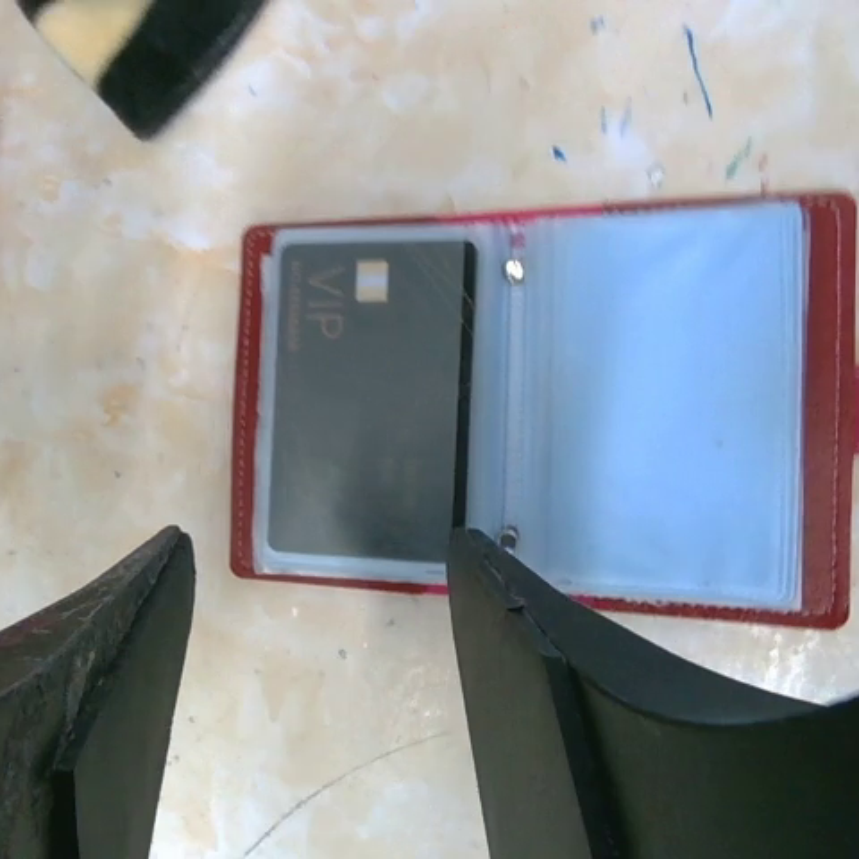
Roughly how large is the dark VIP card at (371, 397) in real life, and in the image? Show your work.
True size ≈ 8.5 cm
Edges: (364, 555), (378, 242)
Apparent size = √((378 − 364)² + (555 − 242)²) = 313 px
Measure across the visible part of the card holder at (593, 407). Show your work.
True size ≈ 10.4 cm
Edges: (644, 610), (666, 202)
Apparent size = √((666 − 644)² + (610 − 202)²) = 409 px
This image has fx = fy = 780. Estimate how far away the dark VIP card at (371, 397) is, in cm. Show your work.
Depth = focal length × true size ÷ apparent size = 780 × 8.5 ÷ 313 = 21.2 cm
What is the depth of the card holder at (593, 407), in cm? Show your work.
Depth = focal length × true size ÷ apparent size = 780 × 10.4 ÷ 409 = 19.8 cm
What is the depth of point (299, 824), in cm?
22.4
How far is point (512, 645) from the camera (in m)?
0.098
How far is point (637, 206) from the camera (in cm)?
20.1
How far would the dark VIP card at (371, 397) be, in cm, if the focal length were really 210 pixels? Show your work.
Depth = focal length × true size ÷ apparent size = 210 × 8.5 ÷ 313 = 5.7 cm
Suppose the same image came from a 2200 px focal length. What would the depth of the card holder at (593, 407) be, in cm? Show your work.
Depth = focal length × true size ÷ apparent size = 2200 × 10.4 ÷ 409 = 55.9 cm
